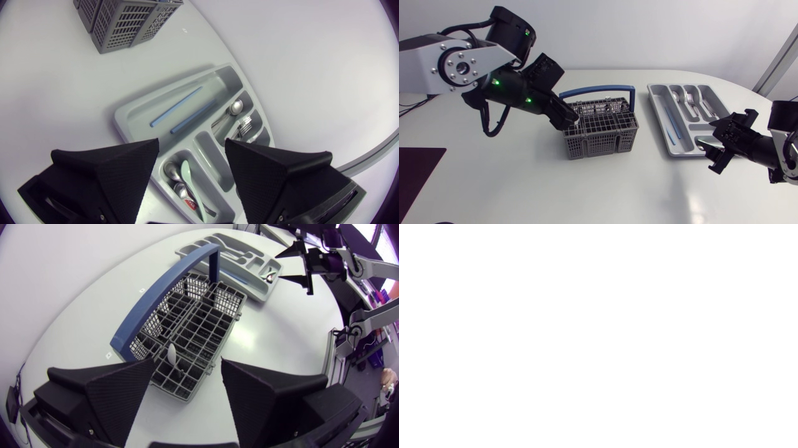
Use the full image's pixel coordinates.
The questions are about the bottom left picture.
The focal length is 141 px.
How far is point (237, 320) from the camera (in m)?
0.225
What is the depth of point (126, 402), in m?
0.063
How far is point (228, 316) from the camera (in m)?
0.229
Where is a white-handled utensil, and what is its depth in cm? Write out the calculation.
Location: (171, 354)
Endpoints: (171, 343), (171, 364)
Size in the image = 364 - 343 = 21 px
Actual size ≈ 2.9 cm
Depth = focal length × actual size / size in the image = 141 × 2.9 / 21 = 19.5 cm
